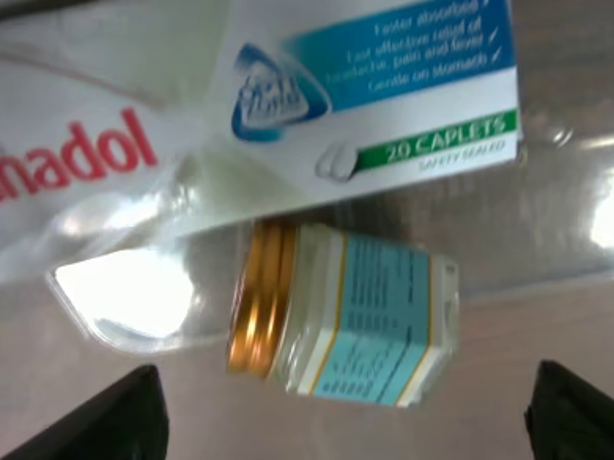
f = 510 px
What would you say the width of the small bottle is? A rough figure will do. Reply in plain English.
It measures about 5 cm.
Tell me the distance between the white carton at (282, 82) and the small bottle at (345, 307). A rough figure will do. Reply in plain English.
5 cm or so.
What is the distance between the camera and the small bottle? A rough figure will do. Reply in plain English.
About 11 cm from the camera.
